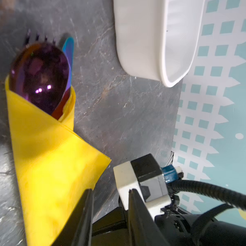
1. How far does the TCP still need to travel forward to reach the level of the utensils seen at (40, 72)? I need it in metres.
0.036
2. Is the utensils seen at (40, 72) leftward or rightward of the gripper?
left
